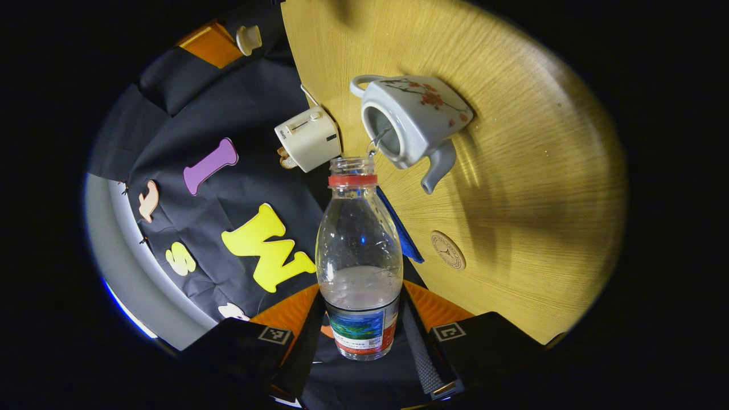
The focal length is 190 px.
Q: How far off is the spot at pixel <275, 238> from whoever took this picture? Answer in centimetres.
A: 61.7 centimetres
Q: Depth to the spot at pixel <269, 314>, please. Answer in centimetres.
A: 8.0 centimetres
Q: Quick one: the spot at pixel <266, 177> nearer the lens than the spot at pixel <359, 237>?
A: No
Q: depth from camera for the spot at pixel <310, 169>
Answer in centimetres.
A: 56.2 centimetres
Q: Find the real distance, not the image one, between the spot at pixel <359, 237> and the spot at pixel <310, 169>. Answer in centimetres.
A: 52.4 centimetres
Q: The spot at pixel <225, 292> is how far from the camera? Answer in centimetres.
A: 62.6 centimetres
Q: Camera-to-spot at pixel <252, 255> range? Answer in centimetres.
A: 61.6 centimetres
